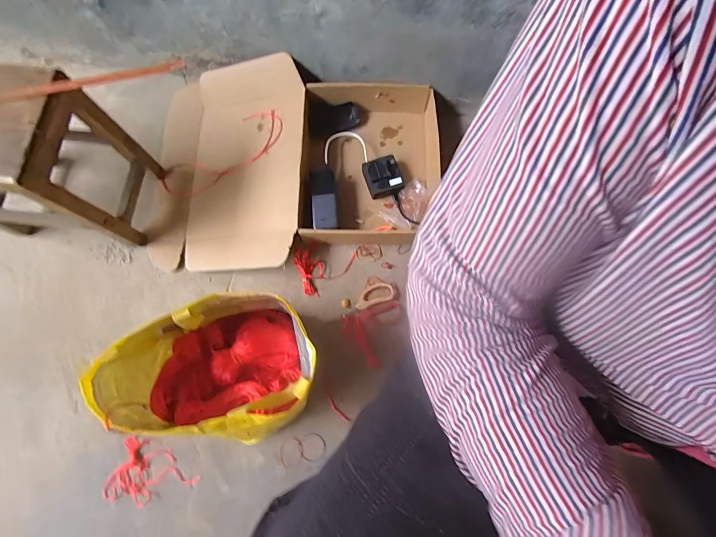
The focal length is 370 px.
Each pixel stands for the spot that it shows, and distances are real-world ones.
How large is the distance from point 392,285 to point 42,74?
639 millimetres

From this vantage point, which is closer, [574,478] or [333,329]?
[574,478]

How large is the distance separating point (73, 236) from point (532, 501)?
0.911m

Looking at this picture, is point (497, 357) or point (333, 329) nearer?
point (497, 357)

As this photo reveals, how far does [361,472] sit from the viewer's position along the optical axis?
254mm

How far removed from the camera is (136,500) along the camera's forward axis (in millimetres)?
637

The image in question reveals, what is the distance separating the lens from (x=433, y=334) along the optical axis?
253mm

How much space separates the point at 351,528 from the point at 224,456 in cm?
53.3

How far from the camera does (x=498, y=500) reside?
8.88 inches

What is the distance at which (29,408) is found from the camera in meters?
0.691

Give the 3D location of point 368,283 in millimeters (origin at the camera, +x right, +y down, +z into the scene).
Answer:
(21, 30, 752)

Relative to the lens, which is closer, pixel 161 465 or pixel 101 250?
pixel 161 465

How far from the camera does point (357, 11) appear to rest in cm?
63.5

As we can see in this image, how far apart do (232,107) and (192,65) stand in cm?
14.6

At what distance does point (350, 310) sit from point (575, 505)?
1.809 ft

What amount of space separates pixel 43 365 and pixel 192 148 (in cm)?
52.4

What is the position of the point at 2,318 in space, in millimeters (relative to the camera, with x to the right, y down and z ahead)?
(-725, 102, 759)

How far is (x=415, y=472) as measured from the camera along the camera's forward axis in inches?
9.82

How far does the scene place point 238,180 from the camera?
31.06 inches

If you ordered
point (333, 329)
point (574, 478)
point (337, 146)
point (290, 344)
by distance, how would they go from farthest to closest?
1. point (337, 146)
2. point (333, 329)
3. point (290, 344)
4. point (574, 478)

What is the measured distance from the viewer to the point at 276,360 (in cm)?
63.4

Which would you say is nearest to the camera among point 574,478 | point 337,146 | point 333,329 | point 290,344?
point 574,478

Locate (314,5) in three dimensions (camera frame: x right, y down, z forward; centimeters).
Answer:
(-7.5, -45.0, 63.6)
